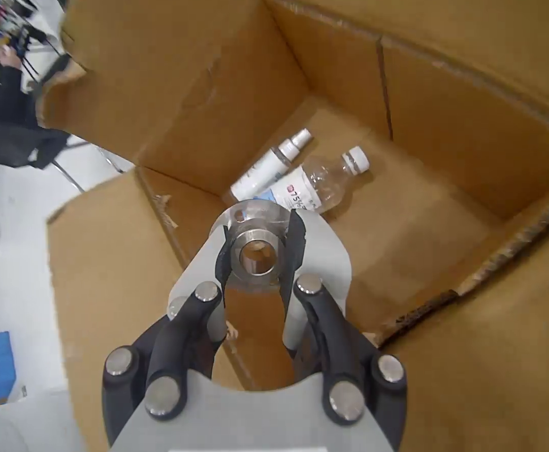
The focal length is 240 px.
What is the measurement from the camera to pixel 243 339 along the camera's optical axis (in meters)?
0.186

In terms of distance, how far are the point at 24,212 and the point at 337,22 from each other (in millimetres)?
3890

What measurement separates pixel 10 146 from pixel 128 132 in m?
1.601

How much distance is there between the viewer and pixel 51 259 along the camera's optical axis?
0.743 feet

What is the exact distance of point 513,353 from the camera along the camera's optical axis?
0.311ft

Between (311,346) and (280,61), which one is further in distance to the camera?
(280,61)

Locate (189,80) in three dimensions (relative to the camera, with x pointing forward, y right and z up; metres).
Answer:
(0.255, -0.093, 0.156)

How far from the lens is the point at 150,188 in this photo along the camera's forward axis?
27.0 centimetres

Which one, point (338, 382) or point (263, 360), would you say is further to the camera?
point (263, 360)

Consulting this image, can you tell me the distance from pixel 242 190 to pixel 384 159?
190 millimetres

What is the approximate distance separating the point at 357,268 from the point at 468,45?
22.1cm

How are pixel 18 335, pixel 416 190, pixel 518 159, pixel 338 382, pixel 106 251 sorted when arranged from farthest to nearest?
pixel 18 335, pixel 416 190, pixel 106 251, pixel 518 159, pixel 338 382

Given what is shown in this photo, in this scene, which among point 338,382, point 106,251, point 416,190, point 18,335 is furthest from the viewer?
point 18,335

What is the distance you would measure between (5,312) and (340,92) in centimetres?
393.4

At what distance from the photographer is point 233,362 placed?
0.167m

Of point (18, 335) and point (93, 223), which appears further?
point (18, 335)

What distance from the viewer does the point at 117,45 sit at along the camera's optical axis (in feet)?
0.675

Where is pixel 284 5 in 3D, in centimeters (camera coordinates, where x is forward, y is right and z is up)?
(21.0, 0.9, 19.5)

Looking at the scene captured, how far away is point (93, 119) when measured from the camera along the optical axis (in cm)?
23.4

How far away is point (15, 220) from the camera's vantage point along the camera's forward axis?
8.821 ft

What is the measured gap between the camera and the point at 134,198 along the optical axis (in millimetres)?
259

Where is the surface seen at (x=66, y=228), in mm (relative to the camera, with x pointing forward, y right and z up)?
(244, -227, -2)

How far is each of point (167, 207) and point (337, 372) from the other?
250 mm
